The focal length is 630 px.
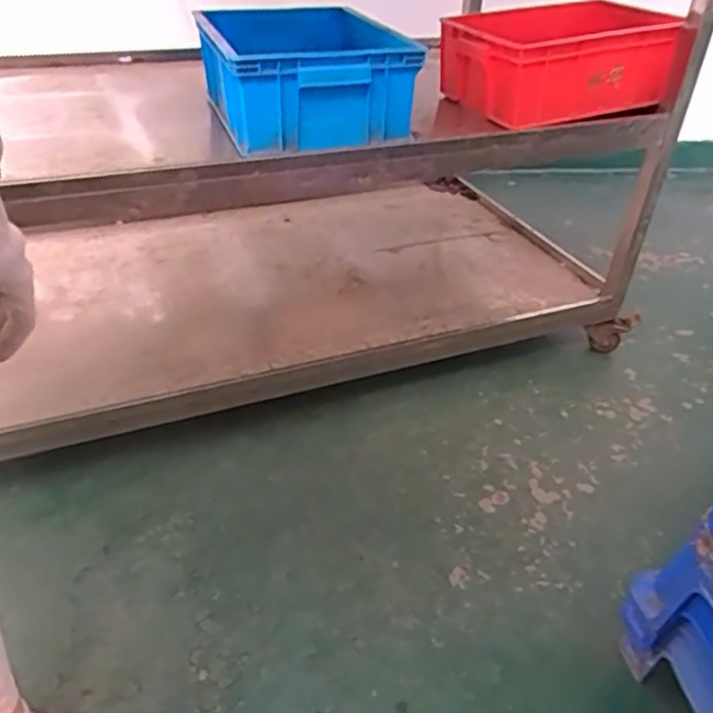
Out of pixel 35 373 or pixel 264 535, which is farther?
pixel 35 373

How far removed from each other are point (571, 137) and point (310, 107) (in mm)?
559

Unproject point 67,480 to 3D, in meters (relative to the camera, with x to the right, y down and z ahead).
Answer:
(-0.535, 0.229, 1.182)

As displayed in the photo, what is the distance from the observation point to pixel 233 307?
4.694 feet

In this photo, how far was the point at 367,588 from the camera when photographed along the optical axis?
100.9 cm

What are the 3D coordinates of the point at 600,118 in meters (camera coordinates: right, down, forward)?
(0.436, -0.426, 1.127)

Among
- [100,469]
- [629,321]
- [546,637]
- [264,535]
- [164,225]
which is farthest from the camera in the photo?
[164,225]

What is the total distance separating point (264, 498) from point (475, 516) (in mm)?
383

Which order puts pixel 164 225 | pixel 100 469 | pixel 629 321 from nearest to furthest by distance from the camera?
1. pixel 100 469
2. pixel 629 321
3. pixel 164 225

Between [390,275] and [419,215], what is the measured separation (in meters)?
0.441

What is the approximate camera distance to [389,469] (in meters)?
1.222

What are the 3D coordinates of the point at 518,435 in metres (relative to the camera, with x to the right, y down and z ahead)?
(0.336, 0.165, 1.312)

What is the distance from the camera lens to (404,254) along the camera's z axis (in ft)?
5.424

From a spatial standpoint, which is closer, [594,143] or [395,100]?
[395,100]

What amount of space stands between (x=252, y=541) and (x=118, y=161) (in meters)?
0.645

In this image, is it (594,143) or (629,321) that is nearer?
(594,143)

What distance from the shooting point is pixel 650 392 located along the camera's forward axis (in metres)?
1.441

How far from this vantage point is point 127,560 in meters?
1.034

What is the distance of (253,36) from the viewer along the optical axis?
1171 mm

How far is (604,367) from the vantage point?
149.1 cm

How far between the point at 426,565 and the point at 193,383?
0.538 m

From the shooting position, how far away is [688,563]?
2.506ft

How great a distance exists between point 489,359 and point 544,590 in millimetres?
631
